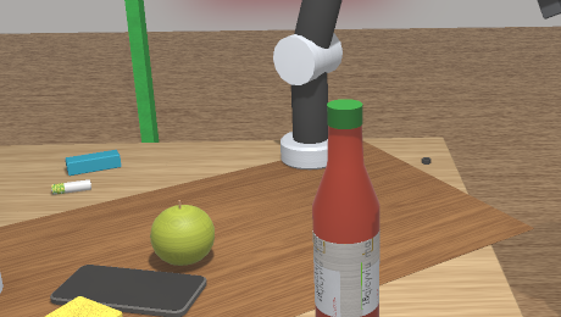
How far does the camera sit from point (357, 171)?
2.012ft

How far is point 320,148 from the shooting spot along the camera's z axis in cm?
106.4

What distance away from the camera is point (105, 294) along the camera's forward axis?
770 millimetres

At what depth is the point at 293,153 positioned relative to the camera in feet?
3.52

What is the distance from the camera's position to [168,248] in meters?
0.80

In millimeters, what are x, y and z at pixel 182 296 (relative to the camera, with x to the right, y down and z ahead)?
(-99, 141, 757)

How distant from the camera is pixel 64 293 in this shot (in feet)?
2.55

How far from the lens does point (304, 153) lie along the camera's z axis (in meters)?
1.06

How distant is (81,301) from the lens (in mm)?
699
